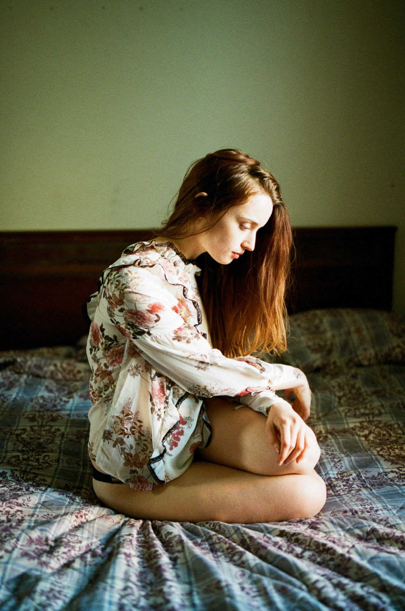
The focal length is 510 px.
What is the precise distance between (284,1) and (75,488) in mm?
2142

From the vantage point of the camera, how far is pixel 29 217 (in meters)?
2.29

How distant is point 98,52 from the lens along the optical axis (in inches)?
86.0

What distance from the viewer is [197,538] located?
929 millimetres

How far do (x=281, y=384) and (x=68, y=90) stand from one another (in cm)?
172

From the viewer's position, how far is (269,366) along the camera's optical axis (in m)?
1.12

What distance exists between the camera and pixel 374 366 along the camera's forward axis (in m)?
1.97

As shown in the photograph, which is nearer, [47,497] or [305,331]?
[47,497]

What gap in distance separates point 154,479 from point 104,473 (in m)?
0.13

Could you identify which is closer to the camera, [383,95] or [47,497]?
[47,497]

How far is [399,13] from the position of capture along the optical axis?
2299 millimetres

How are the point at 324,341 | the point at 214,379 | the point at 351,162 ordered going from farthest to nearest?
the point at 351,162 → the point at 324,341 → the point at 214,379

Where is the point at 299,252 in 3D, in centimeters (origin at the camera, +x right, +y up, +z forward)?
(45, 24, 237)

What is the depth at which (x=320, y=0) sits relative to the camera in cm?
225

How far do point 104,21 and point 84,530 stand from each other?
2041 mm

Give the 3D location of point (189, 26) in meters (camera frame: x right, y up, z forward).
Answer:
(-0.05, 1.21, 2.21)

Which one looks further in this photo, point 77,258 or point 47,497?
point 77,258

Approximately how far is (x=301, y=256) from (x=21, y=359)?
1.30 metres

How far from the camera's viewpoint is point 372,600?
73 cm

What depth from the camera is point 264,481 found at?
1003mm

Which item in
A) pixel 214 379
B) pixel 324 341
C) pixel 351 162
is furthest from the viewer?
pixel 351 162

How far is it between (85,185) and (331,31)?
4.26 ft

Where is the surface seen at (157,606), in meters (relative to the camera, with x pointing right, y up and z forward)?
(-0.07, -0.44, 0.75)
